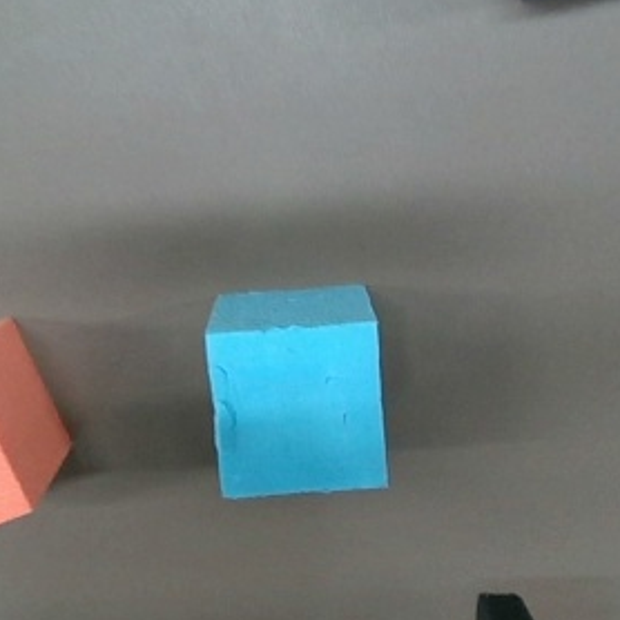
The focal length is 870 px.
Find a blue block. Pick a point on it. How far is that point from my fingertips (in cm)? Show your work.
Where the fingertips would meet: at (224, 613), depth: about 16.4 cm
Blue block: at (299, 393), depth: about 29.4 cm
Ahead = object depth - fingertip depth = 29.4 - 16.4 = 13.0 cm
Right of the fingertips: about 1.7 cm
Down from the fingertips: about -2.6 cm
Distance = sqrt(ahead^2 + right^2 + down^2) = sqrt(13.0^2 + 1.7^2 + (-2.6)^2) = 13.4 cm
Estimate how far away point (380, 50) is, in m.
0.324
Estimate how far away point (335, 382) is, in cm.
29.3
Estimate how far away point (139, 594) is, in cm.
37.6
